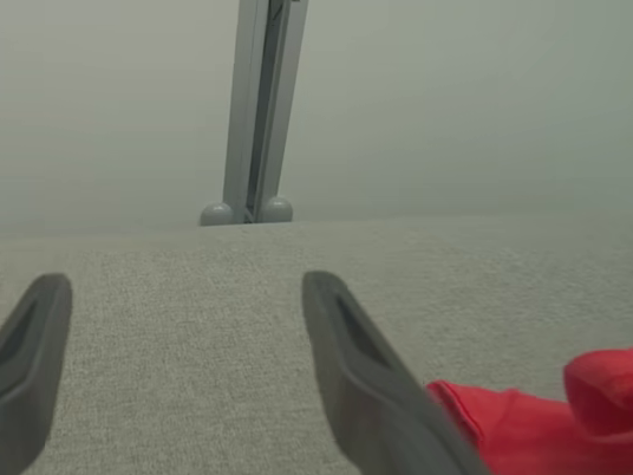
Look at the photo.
<question>Looking at this photo, is the spot at (398,304) or the spot at (165,437) farther from where the picture was taken?</question>
<answer>The spot at (398,304) is further away.</answer>
<question>Need depth of the spot at (419,119) from the camera.</question>
<answer>Roughly 730 mm from the viewpoint.</answer>
<question>depth from camera for the spot at (282,337)</question>
<answer>That's 290 mm.</answer>
<question>The spot at (500,360) is how far from the camera?</question>
<answer>It's 302 mm away.</answer>
<question>how far is it the spot at (282,337) to the spot at (398,304)</question>
<answer>Approximately 76 mm.</answer>
